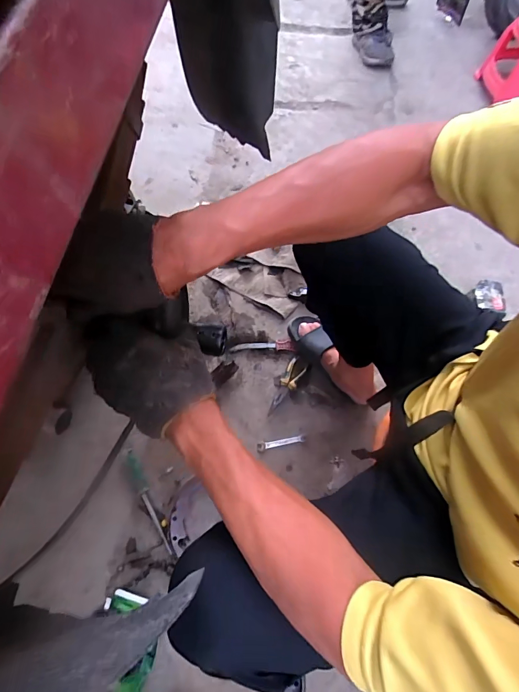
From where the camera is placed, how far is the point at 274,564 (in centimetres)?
32.8

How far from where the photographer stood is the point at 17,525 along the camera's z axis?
725 mm

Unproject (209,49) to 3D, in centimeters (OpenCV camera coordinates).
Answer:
(-8.0, -47.4, 60.3)

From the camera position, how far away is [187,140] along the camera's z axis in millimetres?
1258

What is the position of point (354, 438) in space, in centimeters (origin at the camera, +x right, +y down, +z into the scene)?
(22.3, 21.7, 88.5)

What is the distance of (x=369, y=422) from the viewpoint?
0.889 meters

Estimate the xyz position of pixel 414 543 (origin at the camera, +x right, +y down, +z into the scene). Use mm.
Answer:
(179, 228, 436)

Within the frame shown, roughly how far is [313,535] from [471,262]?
105.9cm

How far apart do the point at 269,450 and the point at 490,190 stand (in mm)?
702

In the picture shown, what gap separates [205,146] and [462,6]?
1.171 meters

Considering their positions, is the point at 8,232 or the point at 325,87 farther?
the point at 325,87

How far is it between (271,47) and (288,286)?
1.836 ft

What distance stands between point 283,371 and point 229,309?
8.96 inches

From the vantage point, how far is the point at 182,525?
0.805m

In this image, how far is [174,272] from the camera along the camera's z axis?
0.341 m

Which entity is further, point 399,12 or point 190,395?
point 399,12

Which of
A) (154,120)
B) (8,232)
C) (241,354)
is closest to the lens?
(8,232)

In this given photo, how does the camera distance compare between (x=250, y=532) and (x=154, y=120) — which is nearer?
(x=250, y=532)

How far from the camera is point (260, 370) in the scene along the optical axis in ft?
3.201

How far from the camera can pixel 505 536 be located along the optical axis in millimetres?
290

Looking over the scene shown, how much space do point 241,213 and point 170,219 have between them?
67 mm

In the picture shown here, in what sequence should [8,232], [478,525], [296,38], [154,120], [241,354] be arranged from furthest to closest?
[296,38] → [154,120] → [241,354] → [478,525] → [8,232]

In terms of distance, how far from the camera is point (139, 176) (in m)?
1.163
